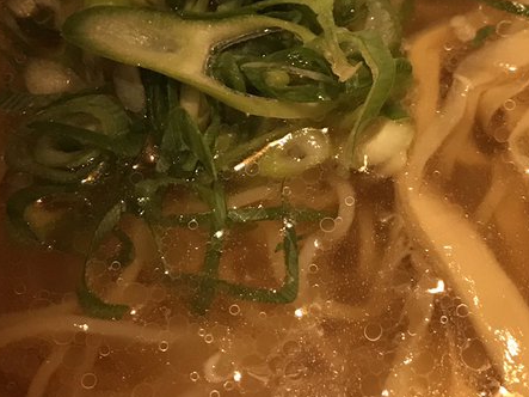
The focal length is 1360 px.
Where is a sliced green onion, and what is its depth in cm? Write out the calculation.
Location: (182, 52)
Edge pixels: (69, 17), (327, 107)
Size in the image = sqrt((327 - 69)**2 + (107 - 17)**2) = 273 px
Actual size ~ 3.7 cm
Depth = focal length * actual size / size in the image = 1360 * 3.7 / 273 = 18.4 cm
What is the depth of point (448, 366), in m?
0.183
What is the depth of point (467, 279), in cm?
18.5
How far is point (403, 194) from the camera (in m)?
0.190
